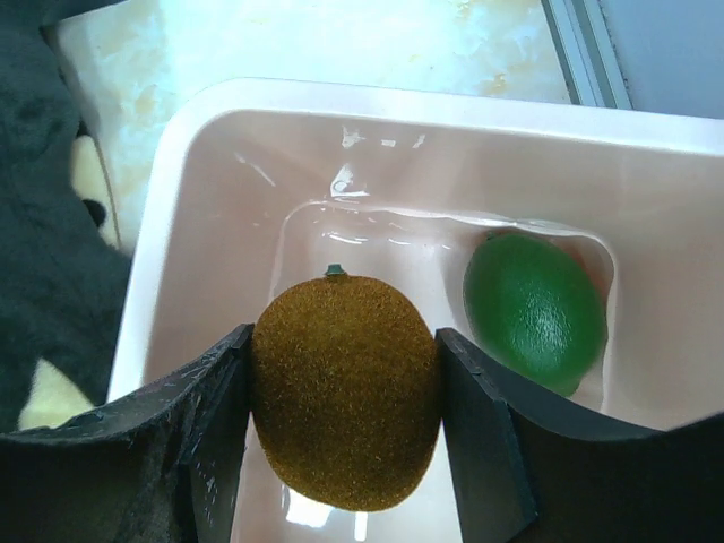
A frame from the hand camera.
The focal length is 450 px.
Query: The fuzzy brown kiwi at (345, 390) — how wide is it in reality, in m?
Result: 0.052 metres
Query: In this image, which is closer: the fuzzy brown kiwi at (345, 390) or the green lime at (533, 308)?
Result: The fuzzy brown kiwi
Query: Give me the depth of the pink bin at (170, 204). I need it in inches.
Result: 5.8 inches
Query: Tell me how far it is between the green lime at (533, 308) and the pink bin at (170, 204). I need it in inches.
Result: 6.6 inches
